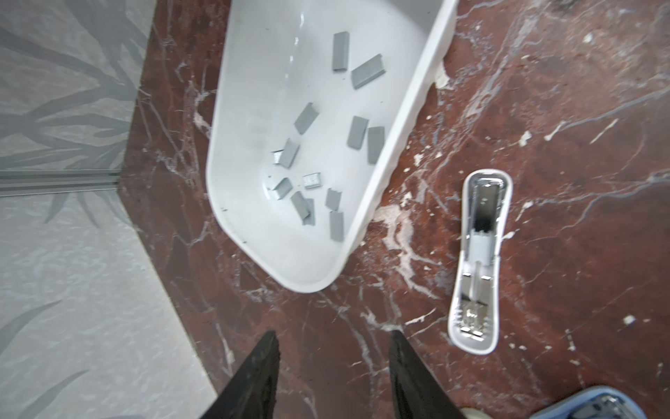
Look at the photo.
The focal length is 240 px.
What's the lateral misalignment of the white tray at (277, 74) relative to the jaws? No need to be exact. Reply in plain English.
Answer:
The lateral shift required before the jaws line up with the white tray at (277, 74) is 5 centimeters to the left.
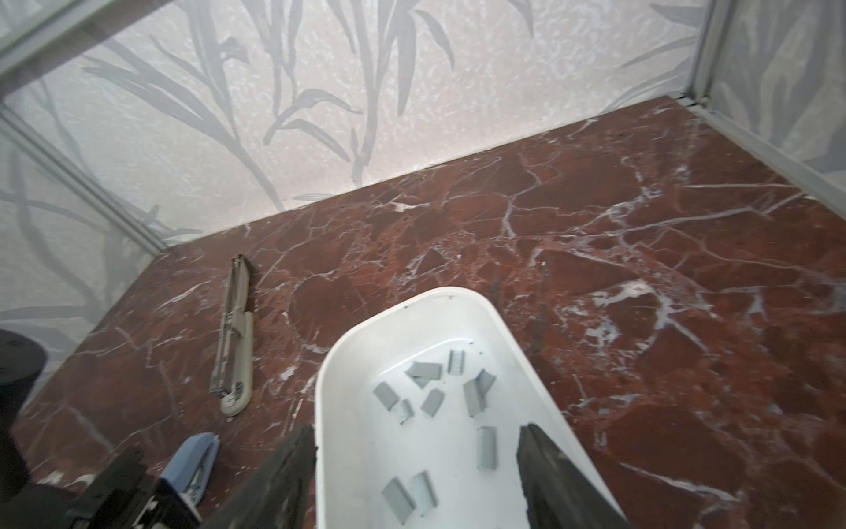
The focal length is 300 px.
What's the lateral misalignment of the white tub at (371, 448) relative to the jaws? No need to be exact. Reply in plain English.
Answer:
The lateral shift required before the jaws line up with the white tub at (371, 448) is 3 centimeters to the left.
